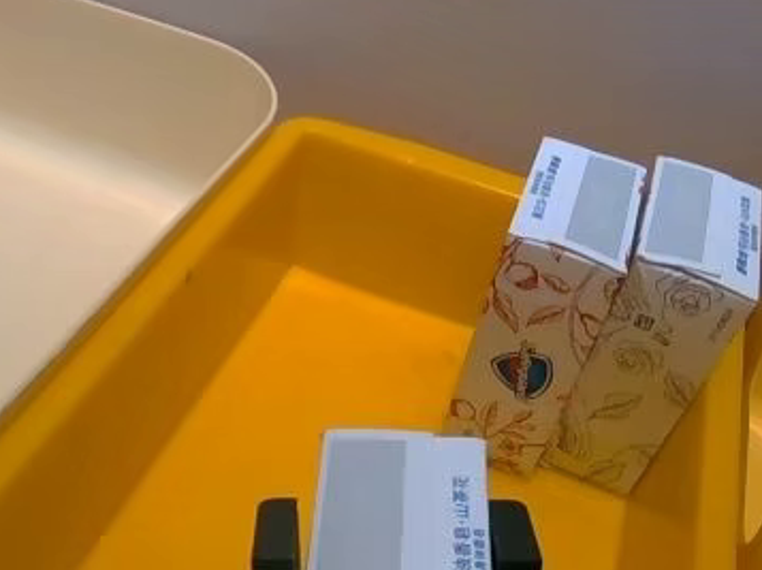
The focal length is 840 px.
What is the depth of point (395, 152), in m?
0.318
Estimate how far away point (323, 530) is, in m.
0.158
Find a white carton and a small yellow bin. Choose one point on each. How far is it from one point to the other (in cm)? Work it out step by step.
White carton: at (688, 295), depth: about 23.5 cm
Small yellow bin: at (312, 299), depth: about 35.6 cm
Offset across the image: about 11.0 cm
Depth offset = 35.6 - 23.5 = 12.1 cm
Distance = sqrt(offset across the image^2 + depth offset^2) = sqrt(11.0^2 + 12.1^2) = 16.4 cm
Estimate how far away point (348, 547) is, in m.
0.156
